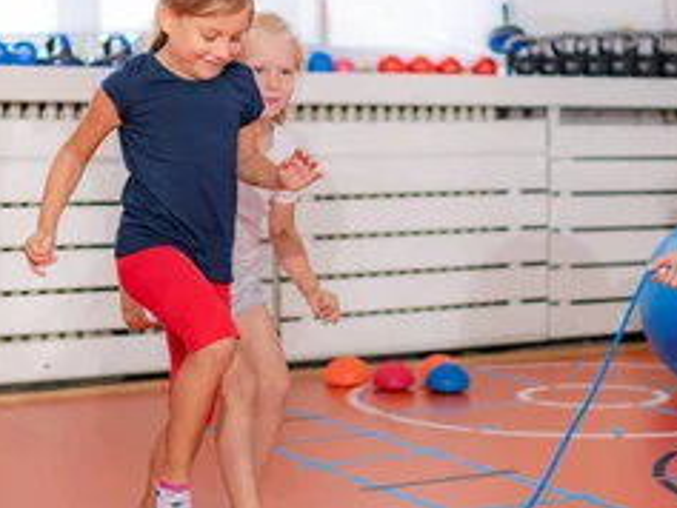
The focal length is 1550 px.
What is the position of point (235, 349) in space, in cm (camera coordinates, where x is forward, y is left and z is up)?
(263, 17, -16)

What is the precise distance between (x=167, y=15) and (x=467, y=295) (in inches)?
121

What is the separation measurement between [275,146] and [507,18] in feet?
9.98

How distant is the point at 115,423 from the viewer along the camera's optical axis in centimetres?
431

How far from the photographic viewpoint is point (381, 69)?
5.40 m

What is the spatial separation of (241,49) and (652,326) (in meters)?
2.28

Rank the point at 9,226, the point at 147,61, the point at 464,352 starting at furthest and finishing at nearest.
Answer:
1. the point at 464,352
2. the point at 9,226
3. the point at 147,61

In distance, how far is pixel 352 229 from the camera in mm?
5272

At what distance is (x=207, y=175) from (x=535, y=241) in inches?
125

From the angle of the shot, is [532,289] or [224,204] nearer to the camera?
[224,204]

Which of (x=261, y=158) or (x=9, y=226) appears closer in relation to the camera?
(x=261, y=158)

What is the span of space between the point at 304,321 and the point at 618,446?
1.65 meters

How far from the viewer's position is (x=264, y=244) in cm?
320

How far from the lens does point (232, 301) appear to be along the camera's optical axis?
2.98 m

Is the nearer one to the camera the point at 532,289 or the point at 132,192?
the point at 132,192

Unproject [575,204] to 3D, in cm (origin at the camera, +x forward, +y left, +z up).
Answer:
(569, -87, 18)

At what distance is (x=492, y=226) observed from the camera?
18.2 ft

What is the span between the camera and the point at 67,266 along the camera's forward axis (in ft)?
16.0

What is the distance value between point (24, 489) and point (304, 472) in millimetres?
620

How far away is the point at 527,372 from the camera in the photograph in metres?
5.18

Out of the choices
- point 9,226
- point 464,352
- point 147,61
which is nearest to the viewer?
point 147,61

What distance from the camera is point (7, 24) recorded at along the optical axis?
5290mm

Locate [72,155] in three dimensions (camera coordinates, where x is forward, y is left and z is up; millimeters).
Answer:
(2593, 440, 164)
